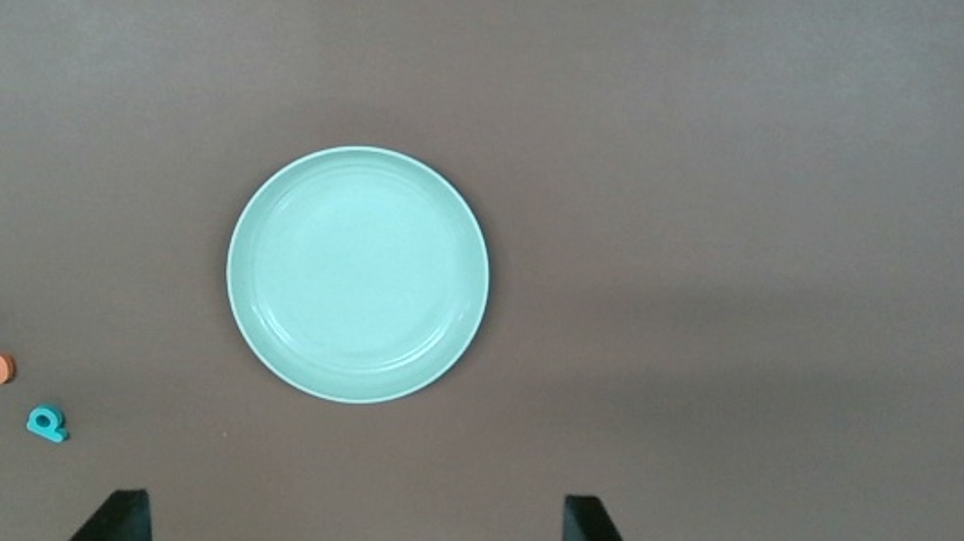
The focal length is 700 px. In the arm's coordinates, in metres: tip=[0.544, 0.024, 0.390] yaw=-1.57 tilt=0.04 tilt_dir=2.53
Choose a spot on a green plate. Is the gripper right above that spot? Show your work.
Green plate: pixel (359, 263)
Where the gripper would land: (402, 258)
Offset right in the image ≈ -0.035 m
Offset up in the image ≈ -0.004 m
Image right, in the arm's axes = (cos(yaw), sin(yaw)) = (cos(-1.57), sin(-1.57)) = (0.001, -1.000)
Image up, in the arm's axes = (-sin(yaw), cos(yaw)) = (1.000, 0.001)
Move = offset right · image right + offset up · image up = -0.035 · (0.001, -1.000) + (-0.004) · (1.000, 0.001) = (-0.004, 0.035) m
New position = tip + move = (0.544, 0.024) + (-0.004, 0.035) = (0.540, 0.059) m
Distance to move = √((-0.004)² + 0.035²) = 0.035 m
Lined up (within 0.02 m)? 0.035 ≥ 0.02, so no
